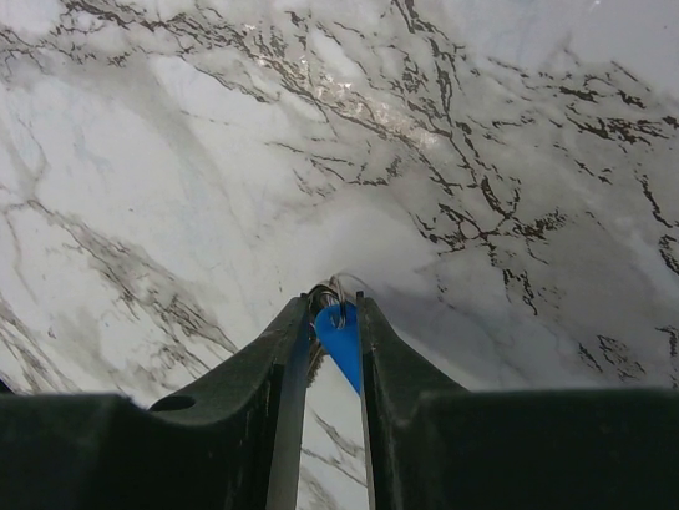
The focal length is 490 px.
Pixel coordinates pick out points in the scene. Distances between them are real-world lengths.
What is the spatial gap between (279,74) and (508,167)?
2.76 inches

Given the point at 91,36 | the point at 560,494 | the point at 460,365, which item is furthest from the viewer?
the point at 91,36

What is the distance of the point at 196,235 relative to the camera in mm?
188

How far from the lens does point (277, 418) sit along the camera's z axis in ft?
0.32

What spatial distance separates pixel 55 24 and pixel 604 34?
18.5 centimetres

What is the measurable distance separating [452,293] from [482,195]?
3.1cm

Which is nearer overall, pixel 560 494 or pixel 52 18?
pixel 560 494

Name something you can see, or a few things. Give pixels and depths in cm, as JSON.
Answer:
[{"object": "blue key", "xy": [339, 342], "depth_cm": 16.0}]

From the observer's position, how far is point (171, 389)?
246 mm

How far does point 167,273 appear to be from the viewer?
8.17 inches

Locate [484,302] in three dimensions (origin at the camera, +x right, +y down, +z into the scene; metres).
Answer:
(0.041, 0.013, 0.137)

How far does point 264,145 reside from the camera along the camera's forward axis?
0.15 m

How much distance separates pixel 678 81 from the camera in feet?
0.31

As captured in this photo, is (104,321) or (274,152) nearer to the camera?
(274,152)

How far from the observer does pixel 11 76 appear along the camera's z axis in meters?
0.21

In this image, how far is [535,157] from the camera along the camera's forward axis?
114 millimetres

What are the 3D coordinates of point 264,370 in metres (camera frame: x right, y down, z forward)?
(-0.014, 0.022, 0.092)
